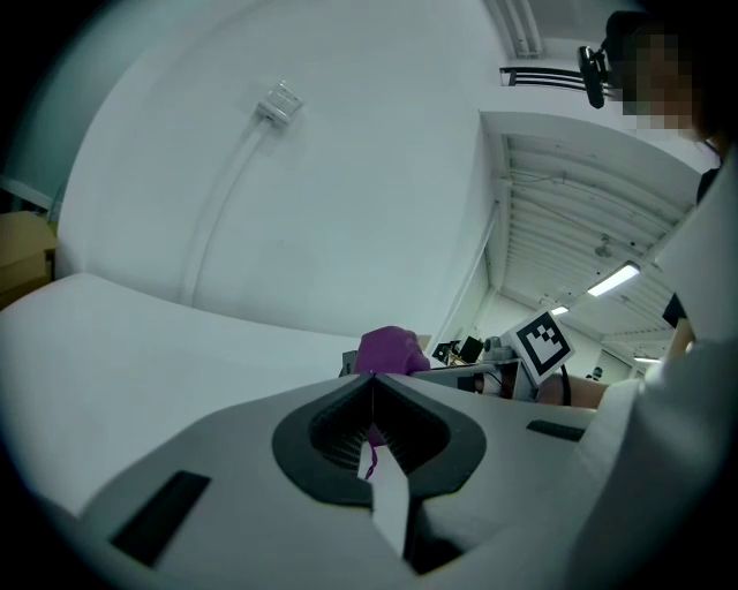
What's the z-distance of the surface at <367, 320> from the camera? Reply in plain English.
Estimated at 818 millimeters.
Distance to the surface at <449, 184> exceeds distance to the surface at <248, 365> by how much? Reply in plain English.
About 605 millimeters.
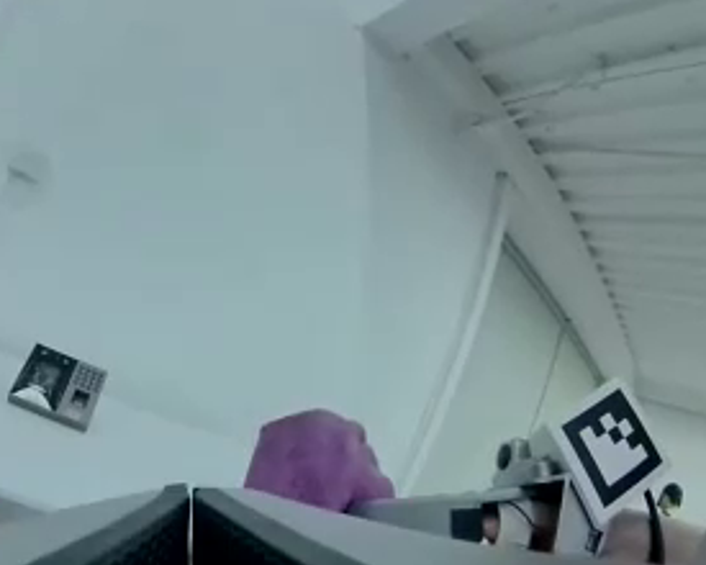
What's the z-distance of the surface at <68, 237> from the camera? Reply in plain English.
Estimated at 842 millimeters.
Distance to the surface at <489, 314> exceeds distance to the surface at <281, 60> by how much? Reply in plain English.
About 1335 millimeters.
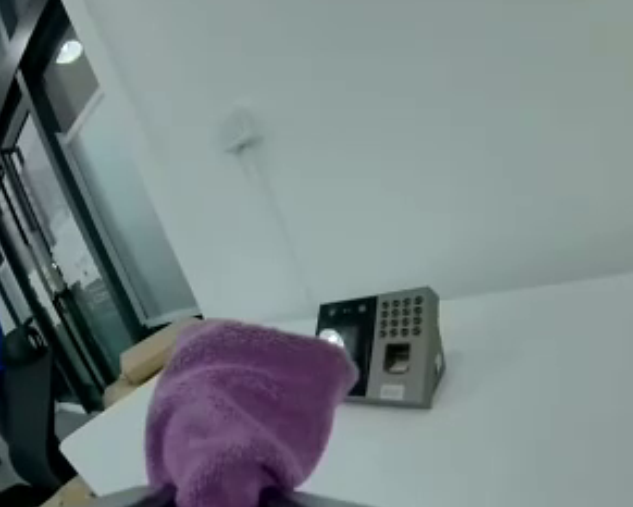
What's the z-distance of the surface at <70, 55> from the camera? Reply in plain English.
Estimated at 1467 millimeters.
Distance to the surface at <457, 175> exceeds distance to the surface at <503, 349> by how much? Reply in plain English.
About 268 millimeters.
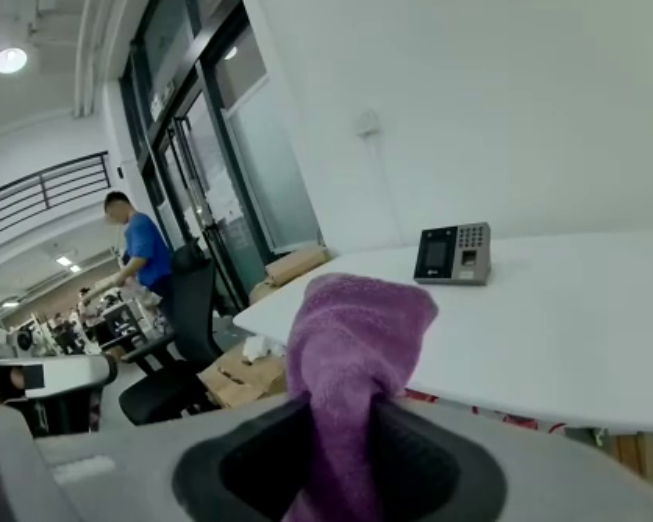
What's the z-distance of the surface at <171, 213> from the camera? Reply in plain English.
Estimated at 3051 millimeters.
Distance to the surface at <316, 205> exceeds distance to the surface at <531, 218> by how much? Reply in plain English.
About 517 millimeters.
